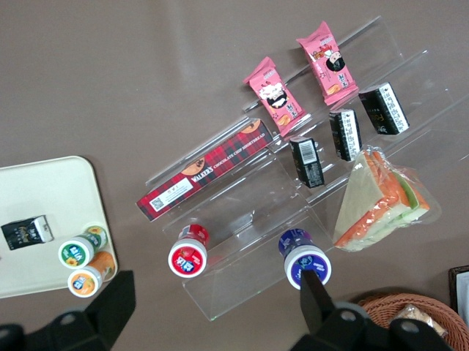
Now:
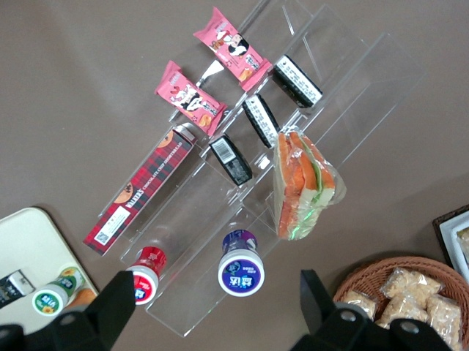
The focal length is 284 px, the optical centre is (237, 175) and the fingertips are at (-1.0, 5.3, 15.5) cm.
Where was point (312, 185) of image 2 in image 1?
[406, 202]
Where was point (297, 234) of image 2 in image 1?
[355, 246]
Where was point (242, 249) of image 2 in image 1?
[314, 246]
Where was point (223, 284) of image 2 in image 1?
[290, 275]
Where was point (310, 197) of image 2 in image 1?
[398, 213]
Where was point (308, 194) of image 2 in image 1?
[400, 210]
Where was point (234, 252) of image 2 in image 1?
[308, 247]
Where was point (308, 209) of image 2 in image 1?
[385, 224]
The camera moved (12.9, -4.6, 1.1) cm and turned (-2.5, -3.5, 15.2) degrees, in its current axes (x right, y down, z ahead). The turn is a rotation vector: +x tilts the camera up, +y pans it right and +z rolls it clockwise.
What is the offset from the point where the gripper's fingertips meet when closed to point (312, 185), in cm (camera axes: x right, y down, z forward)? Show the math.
In image 1: (406, 202)
Lens distortion: small
Corrected for the turn = (406, 202) rotated by (2.5, 3.5, -15.2) degrees = (430, 141)
Parallax in x = 430 - 312 = 118 px
Pixels from centre = 430 - 237 = 193 px
Depth = (focal length * move right - pixels from centre * move ahead) / parallax = (284 * 12.9 - 193 * 1.1) / 118 = (3663.6 - 212.3) / 118 = 3451.3 / 118 = 29.2 cm
Right of the camera = (x - centre x) * depth / focal length = (312 - 237) * 29.2 / 284 = 7.7 cm
Down from the camera = (y - centre y) * depth / focal length = (185 - 175) * 29.2 / 284 = 1.0 cm
From the fingertips = (right, down, depth) - fingertips = (7.7, 1.0, 29.2) - (-1.0, 5.3, 15.5) = (8.7, -4.3, 13.7) cm
Between the fingers? no
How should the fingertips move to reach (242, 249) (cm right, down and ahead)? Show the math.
In image 1: (314, 246)
Lens distortion: small
Corrected for the turn = (314, 246) rotated by (2.5, 3.5, -15.2) degrees = (347, 209)
Parallax in x = 347 - 242 = 105 px
Pixels from centre = 347 - 237 = 110 px
Depth = (focal length * move right - pixels from centre * move ahead) / parallax = (284 * 12.9 - 110 * 1.1) / 105 = (3663.6 - 121) / 105 = 3542.6 / 105 = 33.7 cm
Right of the camera = (x - centre x) * depth / focal length = (242 - 237) * 33.7 / 284 = 0.6 cm
Down from the camera = (y - centre y) * depth / focal length = (249 - 175) * 33.7 / 284 = 8.8 cm
From the fingertips = (right, down, depth) - fingertips = (0.6, 8.8, 33.7) - (-1.0, 5.3, 15.5) = (1.6, 3.5, 18.2) cm
Between the fingers? no
